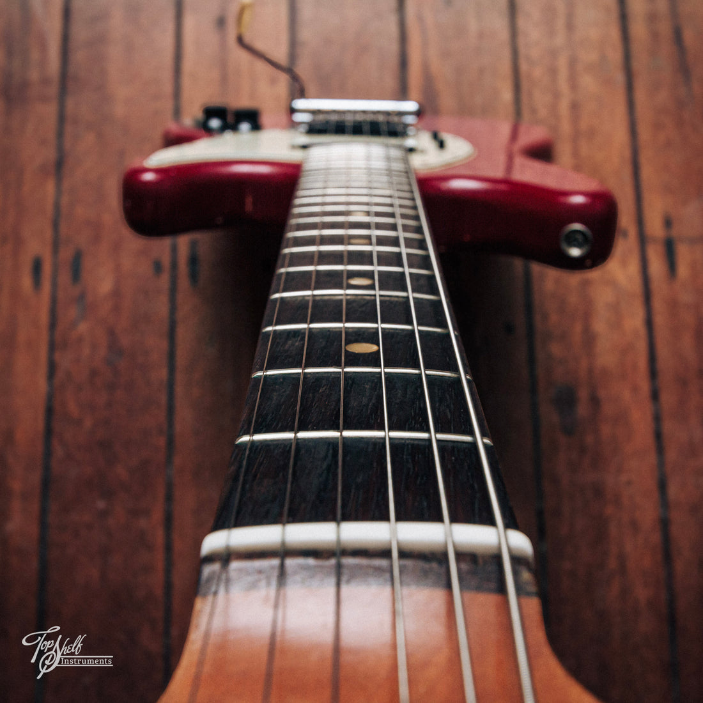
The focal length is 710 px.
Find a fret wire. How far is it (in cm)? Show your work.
Pixel: (358, 434)
Edge pixels: (240, 436), (489, 438)
Size in the image = sqrt((489 - 240)^2 + (438 - 436)^2) = 249 px
Physical size ≈ 4.3 cm
Distance from the camera = focal length * physical size / size in the image = 710 * 4.3 / 249 = 12.3 cm
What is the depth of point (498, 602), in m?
0.101
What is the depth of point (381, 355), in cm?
14.1
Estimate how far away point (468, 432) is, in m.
0.124
